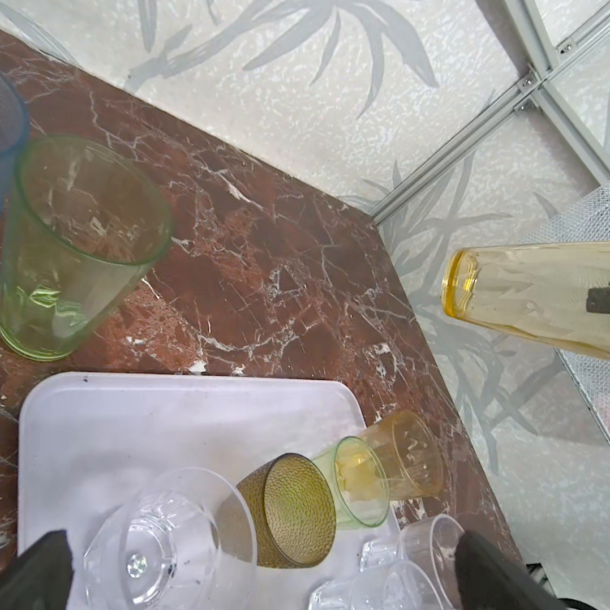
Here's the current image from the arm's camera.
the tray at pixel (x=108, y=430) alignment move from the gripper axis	4.8 in to the left, then 4.1 in down
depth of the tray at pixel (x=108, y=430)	11.6 in
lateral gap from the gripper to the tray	4.8 in to the left
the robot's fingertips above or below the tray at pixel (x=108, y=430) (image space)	below
